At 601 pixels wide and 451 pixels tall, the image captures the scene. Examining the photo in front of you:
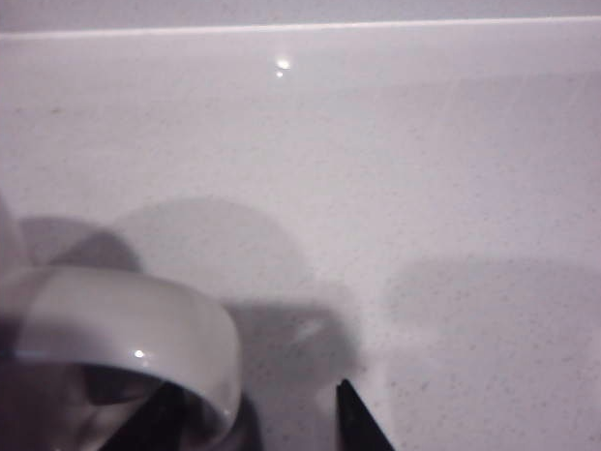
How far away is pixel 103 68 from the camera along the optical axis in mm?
266

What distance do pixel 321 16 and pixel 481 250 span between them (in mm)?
218

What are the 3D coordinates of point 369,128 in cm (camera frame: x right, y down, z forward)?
(3.9, -5.5, 24.9)

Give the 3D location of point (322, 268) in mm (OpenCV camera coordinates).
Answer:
(9, 18, 179)

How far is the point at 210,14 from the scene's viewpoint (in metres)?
0.301

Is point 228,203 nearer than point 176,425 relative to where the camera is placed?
No

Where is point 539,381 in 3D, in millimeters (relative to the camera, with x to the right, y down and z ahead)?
(83, 54, 153)

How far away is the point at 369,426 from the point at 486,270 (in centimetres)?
11.8

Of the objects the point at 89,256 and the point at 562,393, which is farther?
the point at 89,256

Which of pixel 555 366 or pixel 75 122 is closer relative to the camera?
pixel 555 366

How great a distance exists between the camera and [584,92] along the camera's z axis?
301mm

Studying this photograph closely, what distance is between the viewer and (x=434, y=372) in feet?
0.500

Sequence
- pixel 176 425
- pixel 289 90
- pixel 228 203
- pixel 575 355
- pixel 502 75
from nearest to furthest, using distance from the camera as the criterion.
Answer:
pixel 176 425 → pixel 575 355 → pixel 228 203 → pixel 289 90 → pixel 502 75

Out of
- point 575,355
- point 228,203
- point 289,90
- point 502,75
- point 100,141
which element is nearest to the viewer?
point 575,355

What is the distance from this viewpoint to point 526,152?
247 mm

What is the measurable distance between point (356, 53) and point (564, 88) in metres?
0.145

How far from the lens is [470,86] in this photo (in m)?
0.291

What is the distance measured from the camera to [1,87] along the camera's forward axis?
0.243 m

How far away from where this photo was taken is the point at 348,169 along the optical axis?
8.76 inches

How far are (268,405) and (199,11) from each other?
0.262 m

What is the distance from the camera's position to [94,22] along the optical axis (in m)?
0.286

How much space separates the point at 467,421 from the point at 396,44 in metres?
0.267

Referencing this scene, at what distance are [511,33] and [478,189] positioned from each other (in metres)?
0.208
